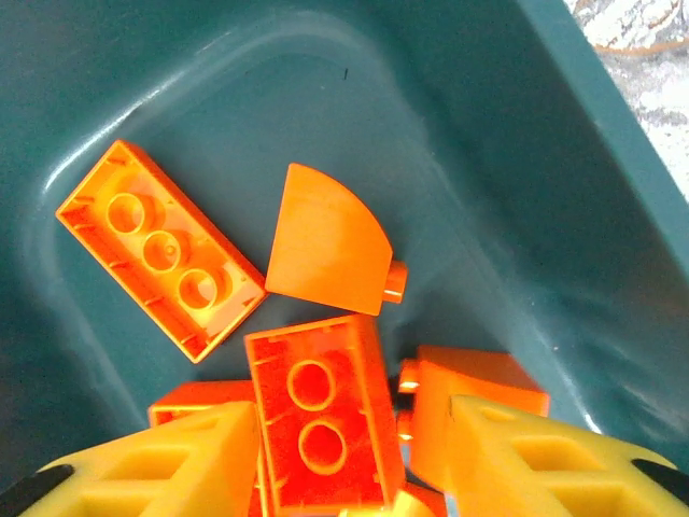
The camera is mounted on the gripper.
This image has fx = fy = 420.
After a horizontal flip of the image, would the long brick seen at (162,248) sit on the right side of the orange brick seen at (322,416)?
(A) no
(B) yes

B

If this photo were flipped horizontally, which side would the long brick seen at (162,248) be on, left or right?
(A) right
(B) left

A

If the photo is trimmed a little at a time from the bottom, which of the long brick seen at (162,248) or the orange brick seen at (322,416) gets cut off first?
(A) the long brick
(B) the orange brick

B

